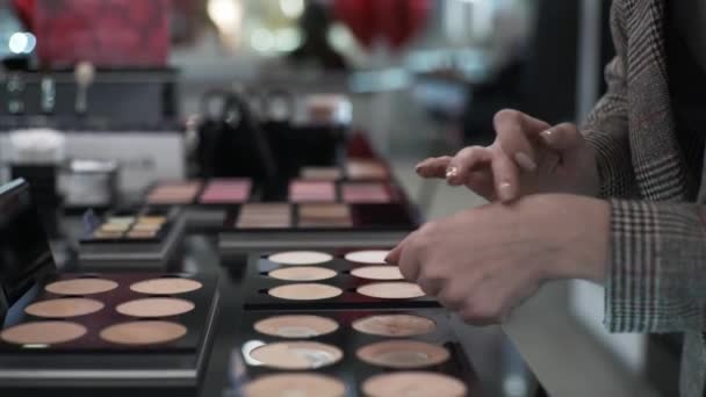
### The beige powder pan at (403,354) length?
It comes to about 0.049 meters.

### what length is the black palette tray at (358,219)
It comes to about 0.151 meters.

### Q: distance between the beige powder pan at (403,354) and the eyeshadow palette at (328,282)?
About 0.150 meters, straight-line.

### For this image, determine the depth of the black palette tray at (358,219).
About 1.042 meters.

